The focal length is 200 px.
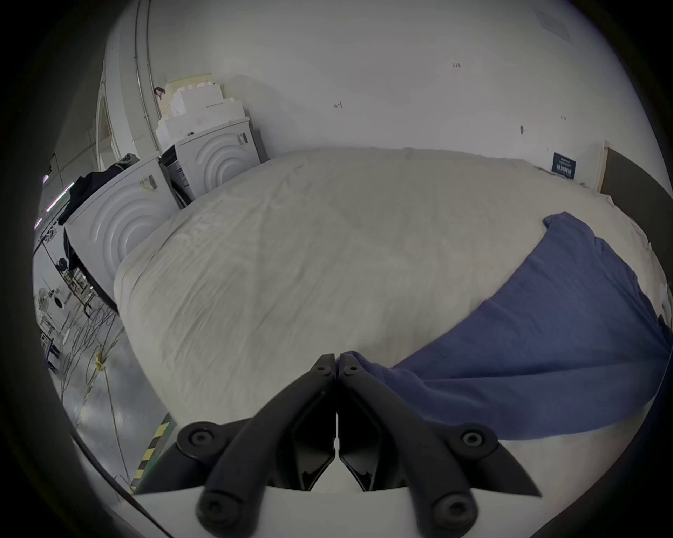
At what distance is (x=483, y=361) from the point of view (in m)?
0.131

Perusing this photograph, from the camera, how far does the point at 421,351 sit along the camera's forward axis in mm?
155

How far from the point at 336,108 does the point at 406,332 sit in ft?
3.893

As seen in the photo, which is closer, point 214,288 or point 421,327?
point 421,327

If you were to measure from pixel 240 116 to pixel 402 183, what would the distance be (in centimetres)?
126.0

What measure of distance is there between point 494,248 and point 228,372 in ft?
1.220

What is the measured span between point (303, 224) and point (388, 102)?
0.918m

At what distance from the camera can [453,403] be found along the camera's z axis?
114mm

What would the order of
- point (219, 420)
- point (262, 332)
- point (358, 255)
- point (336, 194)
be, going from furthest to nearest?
1. point (336, 194)
2. point (358, 255)
3. point (262, 332)
4. point (219, 420)

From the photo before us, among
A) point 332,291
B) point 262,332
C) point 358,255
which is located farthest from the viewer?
point 358,255

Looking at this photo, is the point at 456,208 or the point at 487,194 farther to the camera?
the point at 487,194

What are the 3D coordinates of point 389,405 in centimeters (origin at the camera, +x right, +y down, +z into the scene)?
(2.0, 5.1, 6.2)

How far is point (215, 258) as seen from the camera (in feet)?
1.083

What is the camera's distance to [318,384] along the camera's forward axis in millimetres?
77

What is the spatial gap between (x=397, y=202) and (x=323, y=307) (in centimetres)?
25.5

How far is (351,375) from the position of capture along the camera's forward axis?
0.084 meters

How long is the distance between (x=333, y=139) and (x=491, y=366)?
1.243 metres

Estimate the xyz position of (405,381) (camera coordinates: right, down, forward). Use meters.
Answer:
(0.054, 0.090, 0.136)

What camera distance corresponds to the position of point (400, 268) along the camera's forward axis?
234 mm

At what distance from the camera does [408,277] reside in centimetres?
22.2

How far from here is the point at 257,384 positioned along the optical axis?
0.159 m

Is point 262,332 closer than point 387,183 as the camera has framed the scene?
Yes

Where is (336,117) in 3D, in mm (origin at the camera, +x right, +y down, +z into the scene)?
(-5, -860, 909)
